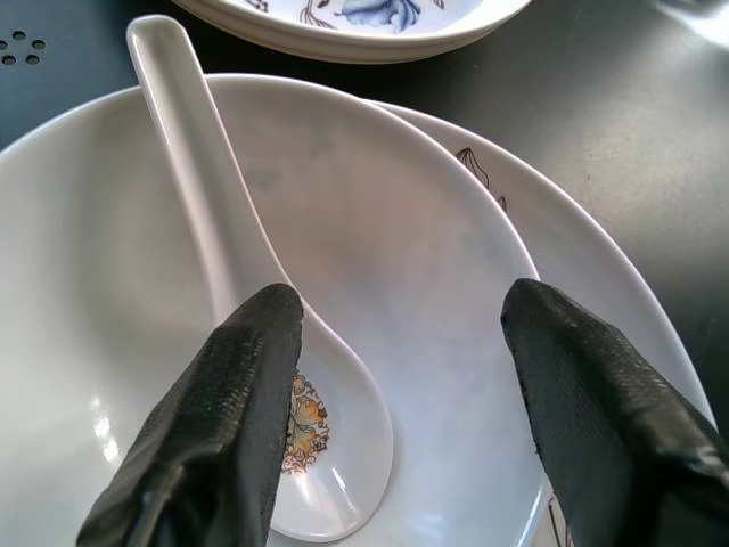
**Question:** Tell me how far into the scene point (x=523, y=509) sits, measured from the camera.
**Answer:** 101 millimetres

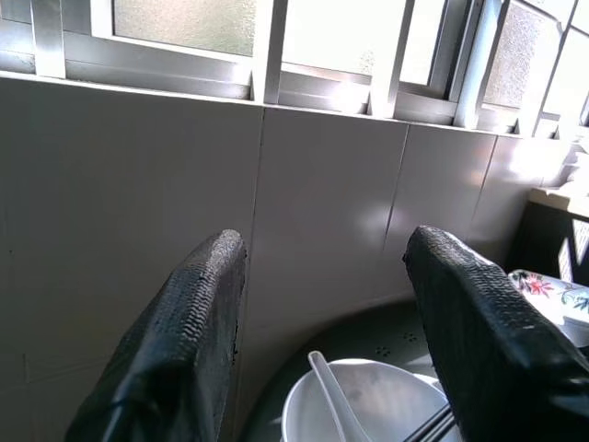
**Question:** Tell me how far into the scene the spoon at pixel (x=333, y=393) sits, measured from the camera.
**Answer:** 272 millimetres

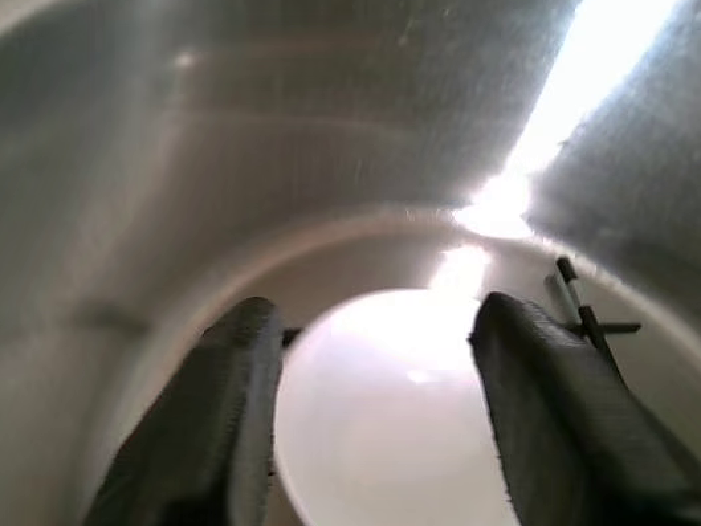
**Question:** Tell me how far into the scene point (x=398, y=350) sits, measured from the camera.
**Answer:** 280 millimetres

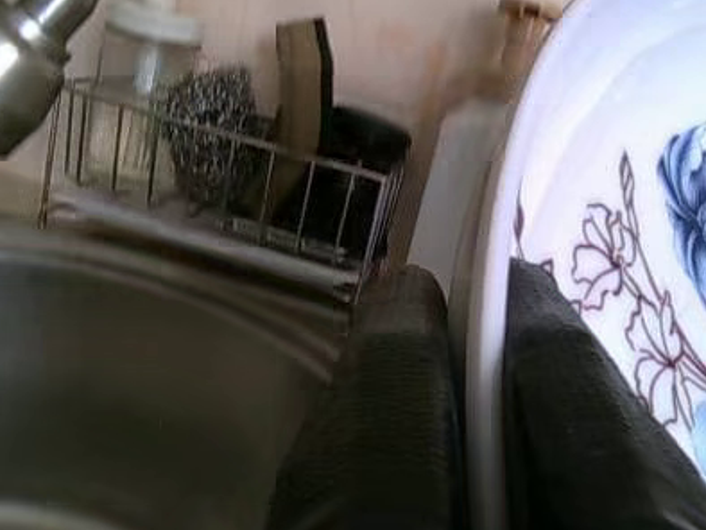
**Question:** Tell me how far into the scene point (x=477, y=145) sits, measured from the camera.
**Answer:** 375 millimetres

